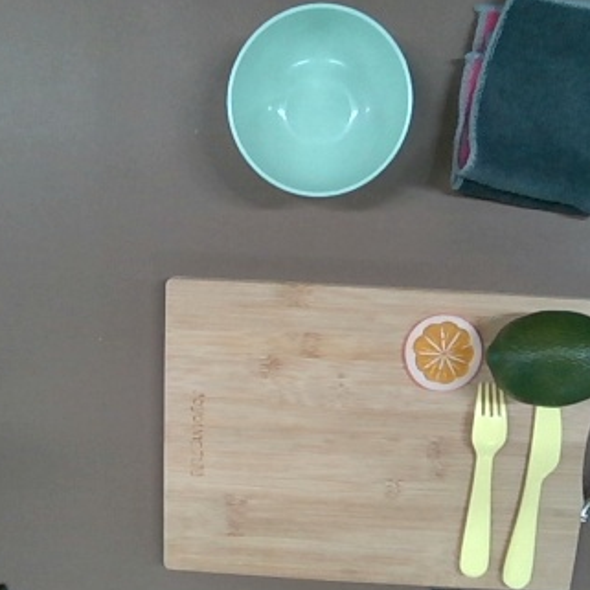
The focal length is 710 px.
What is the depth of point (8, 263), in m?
0.545
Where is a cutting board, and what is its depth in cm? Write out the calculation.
Position in the image: (306, 438)
Opposite edges: (372, 581), (389, 289)
Size in pixels = √((389 - 372)² + (581 - 289)²) = 292 px
Real size ≈ 23.7 cm
Depth = focal length × real size / size in pixels = 710 × 23.7 / 292 = 57.6 cm
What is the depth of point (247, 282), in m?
0.533
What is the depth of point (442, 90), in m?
0.503
